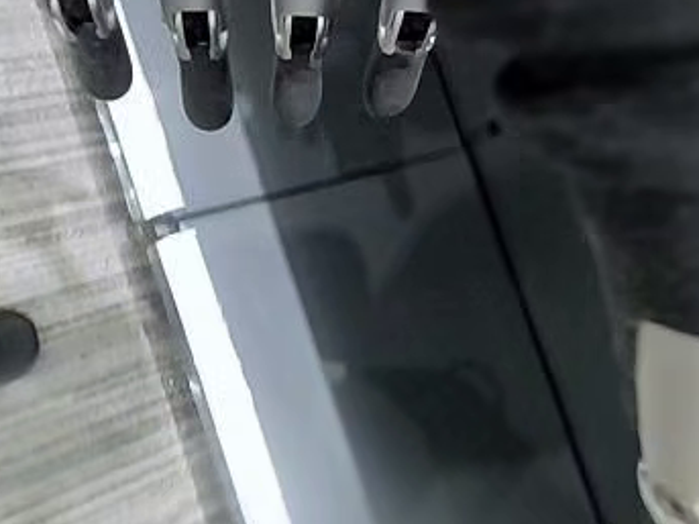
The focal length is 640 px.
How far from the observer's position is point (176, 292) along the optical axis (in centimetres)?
44.9

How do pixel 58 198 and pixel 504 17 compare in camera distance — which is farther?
pixel 58 198

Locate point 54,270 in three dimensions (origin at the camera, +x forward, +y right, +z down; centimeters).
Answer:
(52.7, -25.6, 0.7)

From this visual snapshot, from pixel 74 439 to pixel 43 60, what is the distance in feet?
1.109

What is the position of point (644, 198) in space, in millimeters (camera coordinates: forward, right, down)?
(64, 27, -6)

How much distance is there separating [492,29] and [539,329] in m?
0.589

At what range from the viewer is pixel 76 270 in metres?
0.537

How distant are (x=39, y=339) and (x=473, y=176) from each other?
1.351 feet

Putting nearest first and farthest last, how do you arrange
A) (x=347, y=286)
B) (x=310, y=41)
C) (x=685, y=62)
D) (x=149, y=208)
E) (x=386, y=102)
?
(x=685, y=62), (x=310, y=41), (x=386, y=102), (x=149, y=208), (x=347, y=286)

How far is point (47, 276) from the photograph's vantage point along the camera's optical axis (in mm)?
524

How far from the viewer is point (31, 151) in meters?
0.531

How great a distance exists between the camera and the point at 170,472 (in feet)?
1.824

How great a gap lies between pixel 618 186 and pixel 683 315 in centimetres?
1.5

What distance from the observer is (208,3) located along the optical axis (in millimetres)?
145

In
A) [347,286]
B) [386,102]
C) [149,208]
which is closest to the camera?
[386,102]

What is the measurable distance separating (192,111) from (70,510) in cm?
45.5

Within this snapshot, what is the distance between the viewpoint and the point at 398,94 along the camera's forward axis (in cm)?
18.4

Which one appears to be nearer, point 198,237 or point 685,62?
point 685,62

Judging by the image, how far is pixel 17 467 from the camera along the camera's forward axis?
497mm

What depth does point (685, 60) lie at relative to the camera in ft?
0.180

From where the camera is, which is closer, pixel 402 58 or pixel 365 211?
pixel 402 58

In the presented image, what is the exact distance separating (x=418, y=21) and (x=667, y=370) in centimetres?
10.4

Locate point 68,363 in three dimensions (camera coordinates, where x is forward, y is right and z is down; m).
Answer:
(0.524, -0.240, 0.087)
